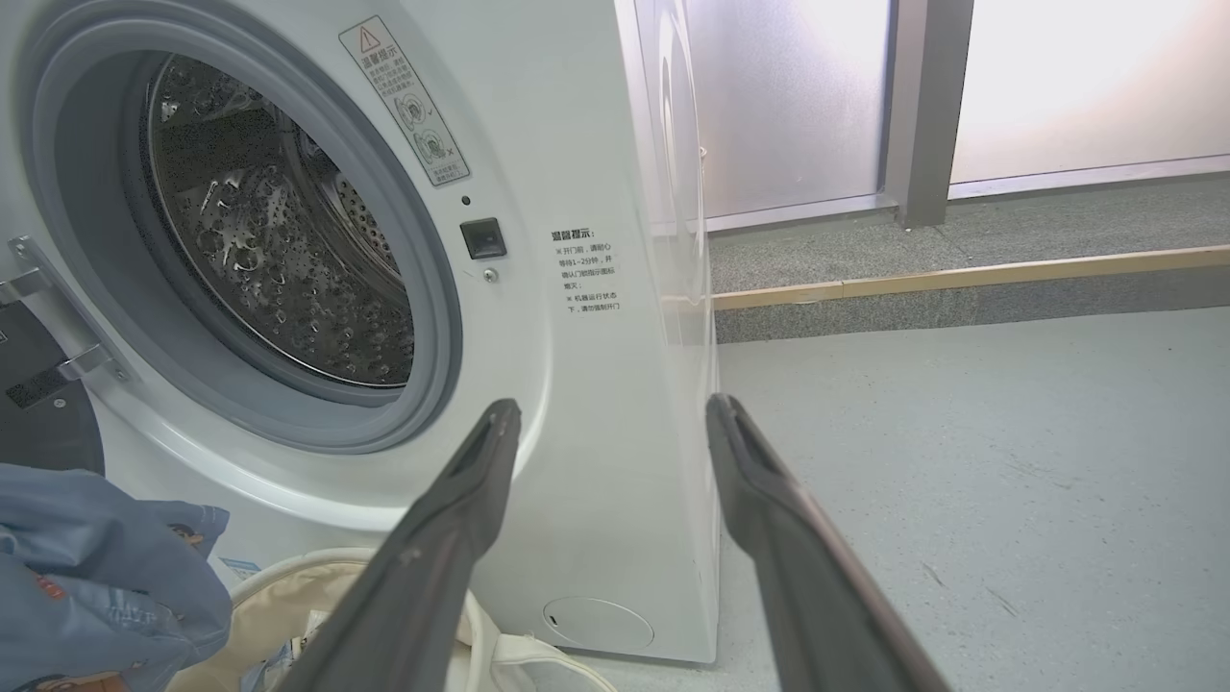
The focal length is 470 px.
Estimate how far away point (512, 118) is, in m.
0.217
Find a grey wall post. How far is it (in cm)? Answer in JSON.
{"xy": [937, 83], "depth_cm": 91.2}
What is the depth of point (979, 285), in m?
0.867
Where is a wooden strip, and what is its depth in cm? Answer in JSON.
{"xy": [1022, 275], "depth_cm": 83.9}
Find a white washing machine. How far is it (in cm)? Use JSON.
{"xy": [480, 135], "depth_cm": 22.7}
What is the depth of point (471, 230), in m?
0.269
